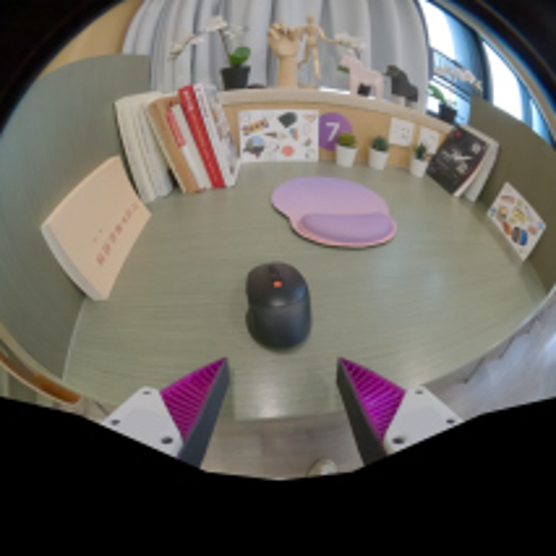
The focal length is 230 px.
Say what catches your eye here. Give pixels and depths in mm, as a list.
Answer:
- pink oval mouse mat [335,207]: 392 mm
- pale card [100,223]: 260 mm
- dark grey computer mouse [275,306]: 211 mm
- pale green tabletop [418,296]: 264 mm

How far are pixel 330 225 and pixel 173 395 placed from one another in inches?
11.74

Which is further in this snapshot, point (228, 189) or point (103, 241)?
point (228, 189)

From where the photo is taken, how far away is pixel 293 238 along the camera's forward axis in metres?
0.341

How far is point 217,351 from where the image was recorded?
0.733 ft

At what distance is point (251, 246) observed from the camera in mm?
330

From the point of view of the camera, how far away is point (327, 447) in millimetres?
789

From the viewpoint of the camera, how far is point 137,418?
0.069 meters

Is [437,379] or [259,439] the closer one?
[437,379]

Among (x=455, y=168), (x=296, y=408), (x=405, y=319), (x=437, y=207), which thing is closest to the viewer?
(x=296, y=408)

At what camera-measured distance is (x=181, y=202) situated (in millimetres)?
428

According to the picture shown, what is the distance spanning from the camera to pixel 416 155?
0.528 metres

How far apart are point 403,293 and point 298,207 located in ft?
0.743

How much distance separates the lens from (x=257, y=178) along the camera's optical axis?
1.601ft

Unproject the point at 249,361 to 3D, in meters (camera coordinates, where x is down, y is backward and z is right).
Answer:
(0.083, -0.216, -0.029)

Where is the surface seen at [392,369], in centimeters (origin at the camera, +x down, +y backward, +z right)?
(9.6, -20.3, 12.0)

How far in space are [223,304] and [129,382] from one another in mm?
149

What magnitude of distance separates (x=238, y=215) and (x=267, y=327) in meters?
0.241
